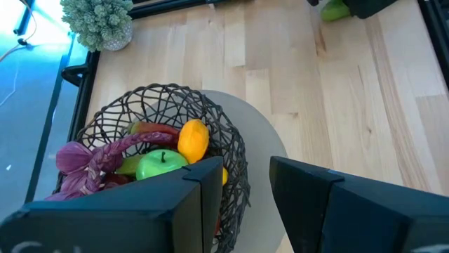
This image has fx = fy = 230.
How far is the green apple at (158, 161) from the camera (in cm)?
34.3
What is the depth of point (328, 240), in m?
0.067
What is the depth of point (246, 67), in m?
0.466
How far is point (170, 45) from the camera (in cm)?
54.0
